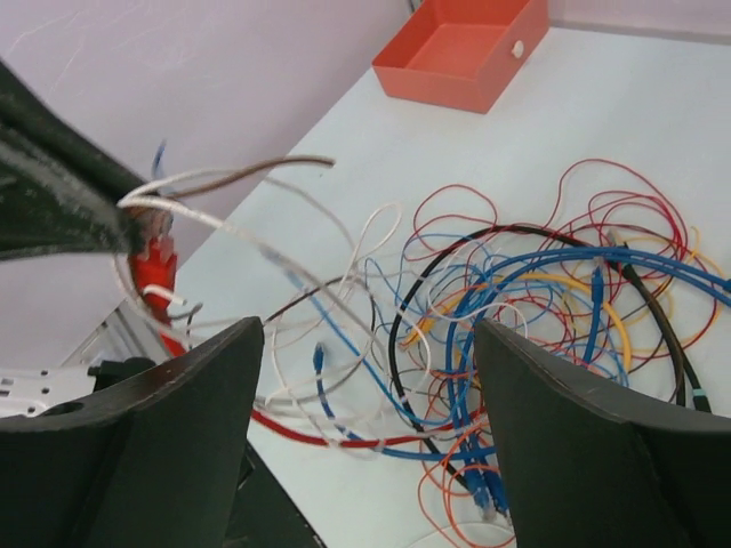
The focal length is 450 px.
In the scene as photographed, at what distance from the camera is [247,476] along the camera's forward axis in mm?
478

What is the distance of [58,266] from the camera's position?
0.64 m

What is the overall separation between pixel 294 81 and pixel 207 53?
15.4cm

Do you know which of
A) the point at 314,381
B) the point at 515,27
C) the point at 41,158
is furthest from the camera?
the point at 515,27

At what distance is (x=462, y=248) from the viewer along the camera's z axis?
1.695ft

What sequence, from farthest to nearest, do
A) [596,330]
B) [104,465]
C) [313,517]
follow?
[313,517]
[596,330]
[104,465]

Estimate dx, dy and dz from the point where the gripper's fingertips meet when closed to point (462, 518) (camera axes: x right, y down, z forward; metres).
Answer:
(0.079, 0.189, 0.227)

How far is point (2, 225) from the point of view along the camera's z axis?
5.36 inches

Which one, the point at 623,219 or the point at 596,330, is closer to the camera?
the point at 596,330

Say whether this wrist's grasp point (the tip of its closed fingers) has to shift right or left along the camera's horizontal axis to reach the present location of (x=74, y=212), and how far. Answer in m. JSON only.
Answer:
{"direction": "left", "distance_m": 0.083}

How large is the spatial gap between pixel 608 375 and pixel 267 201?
53.2 centimetres

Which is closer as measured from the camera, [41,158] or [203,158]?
[41,158]

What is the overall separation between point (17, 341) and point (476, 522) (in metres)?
0.68

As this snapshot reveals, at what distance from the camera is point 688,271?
1.260 feet

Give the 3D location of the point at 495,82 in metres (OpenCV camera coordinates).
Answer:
(0.168, -0.263, 0.600)

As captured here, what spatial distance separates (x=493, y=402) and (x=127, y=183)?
0.410ft

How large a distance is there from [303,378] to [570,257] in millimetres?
316

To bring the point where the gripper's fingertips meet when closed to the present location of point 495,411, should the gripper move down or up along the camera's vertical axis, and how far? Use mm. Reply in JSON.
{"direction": "down", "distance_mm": 21}

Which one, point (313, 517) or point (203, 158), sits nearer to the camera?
point (313, 517)

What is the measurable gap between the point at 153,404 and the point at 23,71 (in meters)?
0.64

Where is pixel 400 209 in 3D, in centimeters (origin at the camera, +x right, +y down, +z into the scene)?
(3.9, -8.8, 58.7)

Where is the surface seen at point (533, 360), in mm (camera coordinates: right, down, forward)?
(37, 19, 101)

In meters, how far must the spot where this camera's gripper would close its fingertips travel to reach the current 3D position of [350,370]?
0.36

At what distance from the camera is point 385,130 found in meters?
0.68

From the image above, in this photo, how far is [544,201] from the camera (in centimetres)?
50.5

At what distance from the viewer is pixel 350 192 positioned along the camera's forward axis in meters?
0.64

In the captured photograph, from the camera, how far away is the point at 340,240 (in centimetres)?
60.3
